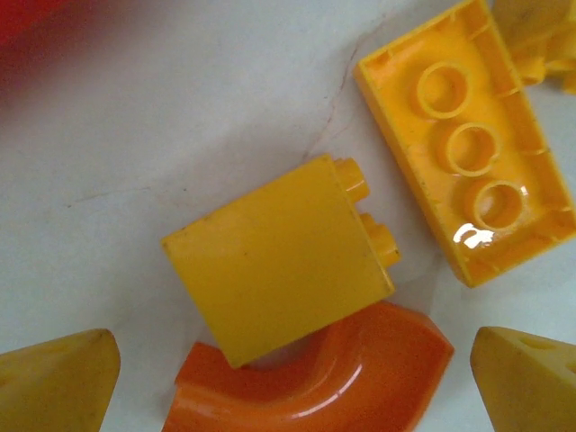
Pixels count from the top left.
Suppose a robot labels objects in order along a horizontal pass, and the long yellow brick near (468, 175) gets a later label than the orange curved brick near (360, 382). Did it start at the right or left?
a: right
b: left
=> b
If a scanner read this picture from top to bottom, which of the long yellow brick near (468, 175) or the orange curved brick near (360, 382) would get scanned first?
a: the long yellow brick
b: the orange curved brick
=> a
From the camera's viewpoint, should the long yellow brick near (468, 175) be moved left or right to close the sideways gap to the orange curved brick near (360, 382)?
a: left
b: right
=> a
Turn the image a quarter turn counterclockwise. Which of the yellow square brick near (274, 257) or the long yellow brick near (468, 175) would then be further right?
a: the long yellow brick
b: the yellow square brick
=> b
